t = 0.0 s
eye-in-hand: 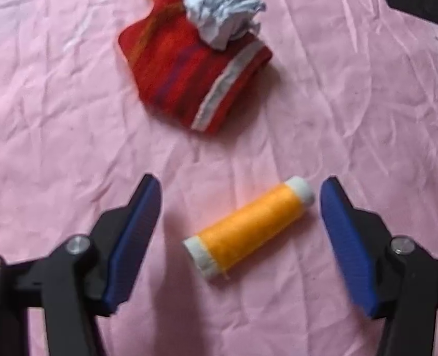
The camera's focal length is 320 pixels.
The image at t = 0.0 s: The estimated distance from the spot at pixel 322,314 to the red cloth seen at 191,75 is 0.122 m.
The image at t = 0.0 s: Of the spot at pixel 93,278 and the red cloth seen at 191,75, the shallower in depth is the spot at pixel 93,278.
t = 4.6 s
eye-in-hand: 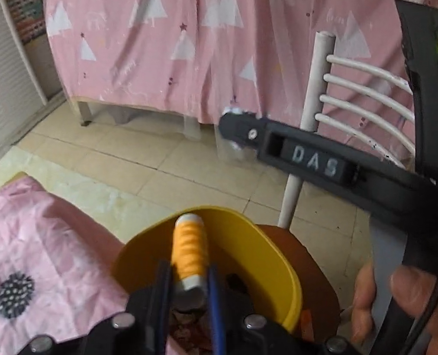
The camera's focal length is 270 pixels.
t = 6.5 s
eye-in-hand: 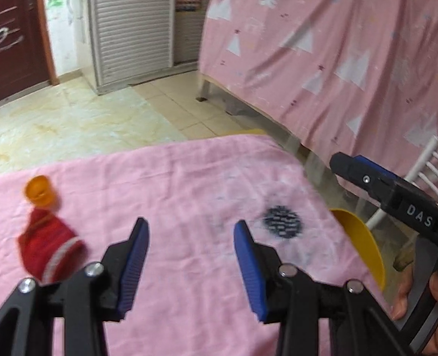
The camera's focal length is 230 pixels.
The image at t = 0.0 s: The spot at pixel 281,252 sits 0.136 m from the camera.
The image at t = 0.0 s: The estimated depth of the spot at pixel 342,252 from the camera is 0.096 m.
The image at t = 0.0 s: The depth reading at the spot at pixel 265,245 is 0.136 m.
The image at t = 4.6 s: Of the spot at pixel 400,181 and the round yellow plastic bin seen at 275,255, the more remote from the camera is the round yellow plastic bin seen at 275,255.
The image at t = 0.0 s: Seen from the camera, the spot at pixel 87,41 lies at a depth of 0.160 m.
